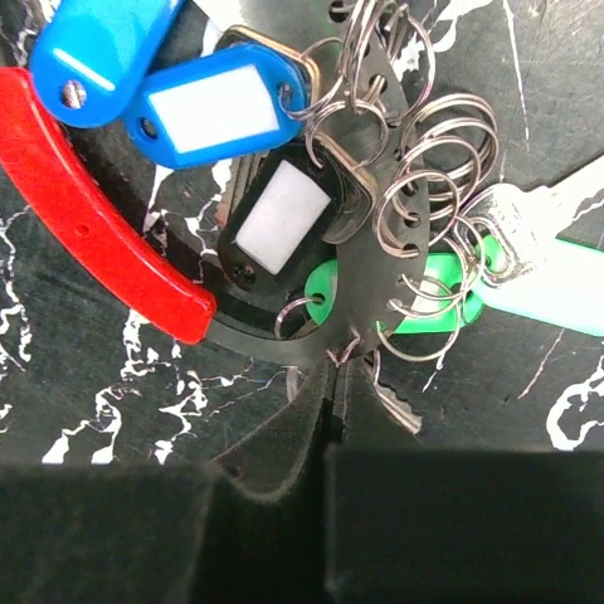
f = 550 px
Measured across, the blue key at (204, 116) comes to 21 mm.
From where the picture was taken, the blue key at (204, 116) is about 122 mm away.
